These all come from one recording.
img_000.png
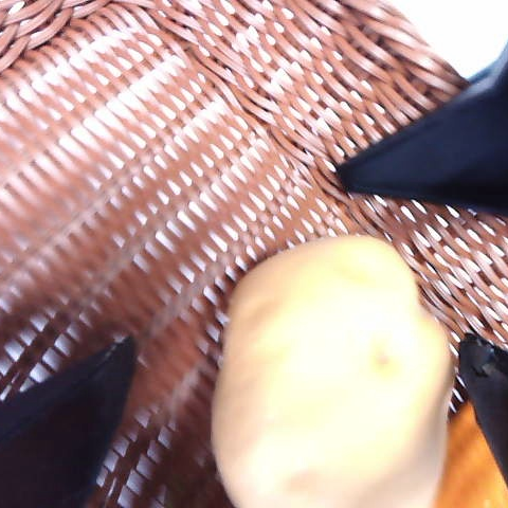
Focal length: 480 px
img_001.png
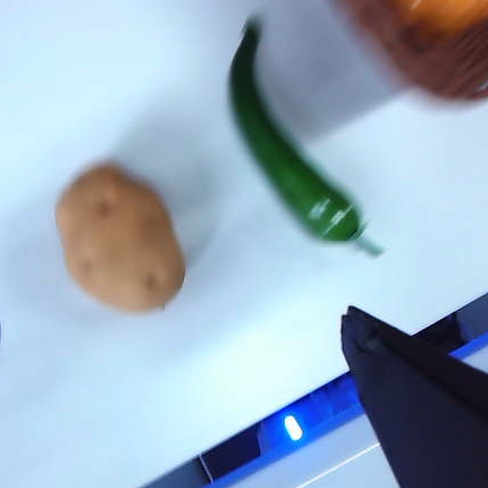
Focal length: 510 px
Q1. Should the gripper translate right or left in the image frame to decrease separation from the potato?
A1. left

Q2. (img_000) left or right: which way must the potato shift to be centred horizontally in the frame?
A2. left

